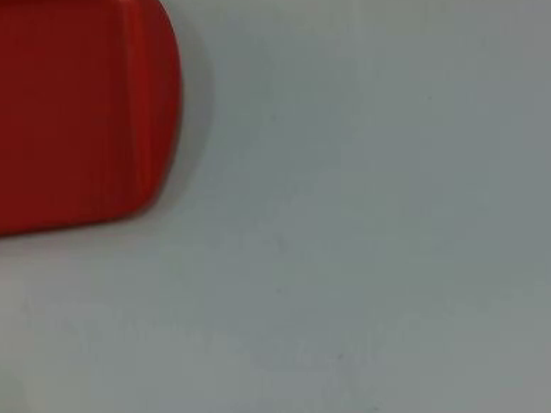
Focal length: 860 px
> depth of the tray
I need it in mm. (Use "skip" if it's out of view.)
Approx. 617 millimeters
> How far does the camera sit from the spot at column 260, row 356 in mm?
Approx. 460 millimeters
